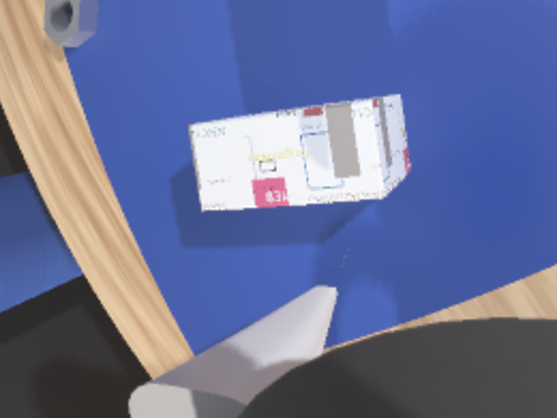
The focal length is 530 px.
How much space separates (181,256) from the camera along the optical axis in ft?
0.813

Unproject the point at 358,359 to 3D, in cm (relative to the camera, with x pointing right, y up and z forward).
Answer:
(0.9, -1.8, 6.1)

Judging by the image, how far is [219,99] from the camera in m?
0.220

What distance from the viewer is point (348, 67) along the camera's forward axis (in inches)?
7.66

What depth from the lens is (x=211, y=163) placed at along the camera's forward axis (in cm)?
17.4

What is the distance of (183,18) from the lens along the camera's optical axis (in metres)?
0.219

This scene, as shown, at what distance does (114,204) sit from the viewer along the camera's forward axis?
25.8 cm

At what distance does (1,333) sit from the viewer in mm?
564

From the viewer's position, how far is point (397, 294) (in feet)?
0.687
